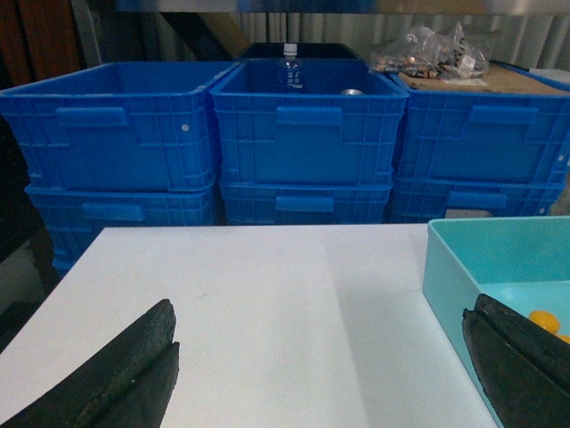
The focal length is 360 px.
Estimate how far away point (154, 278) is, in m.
0.490
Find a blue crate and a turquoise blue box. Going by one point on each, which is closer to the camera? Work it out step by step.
Blue crate: at (317, 137), depth ~ 58.3 cm
Turquoise blue box: at (519, 278), depth ~ 47.4 cm
Depths: 47.4 < 58.3
Closer: turquoise blue box
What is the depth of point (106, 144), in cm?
55.1
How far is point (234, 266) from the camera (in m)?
0.514
